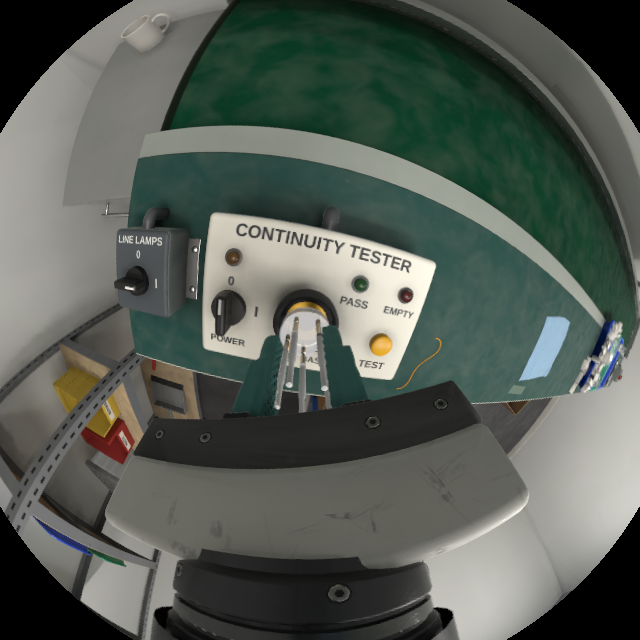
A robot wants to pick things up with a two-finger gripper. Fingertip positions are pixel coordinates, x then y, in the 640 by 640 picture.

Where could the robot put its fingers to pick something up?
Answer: [[360, 354], [399, 331]]

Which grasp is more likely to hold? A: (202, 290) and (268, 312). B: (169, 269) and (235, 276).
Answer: A

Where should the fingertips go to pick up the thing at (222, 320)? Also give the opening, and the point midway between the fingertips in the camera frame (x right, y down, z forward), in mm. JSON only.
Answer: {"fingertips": [[211, 306], [256, 313]], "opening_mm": 41, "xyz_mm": [-73, -9, 177]}

